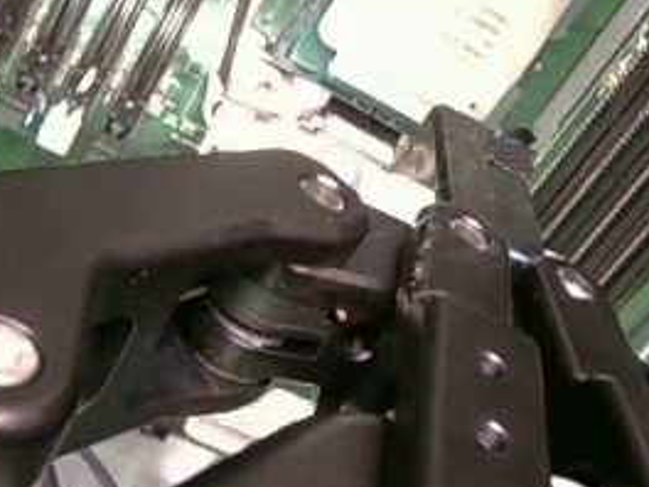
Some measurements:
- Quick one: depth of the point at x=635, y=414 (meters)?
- Approximately 0.097 meters.
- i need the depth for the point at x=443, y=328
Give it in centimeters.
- Approximately 9.7 centimeters.
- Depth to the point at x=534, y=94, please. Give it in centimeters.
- Approximately 21.4 centimeters.
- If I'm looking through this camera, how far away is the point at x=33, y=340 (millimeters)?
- Approximately 74 millimeters.
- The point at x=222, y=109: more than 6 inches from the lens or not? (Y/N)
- Y.
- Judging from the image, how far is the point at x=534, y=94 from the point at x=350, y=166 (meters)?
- Approximately 0.044 meters.
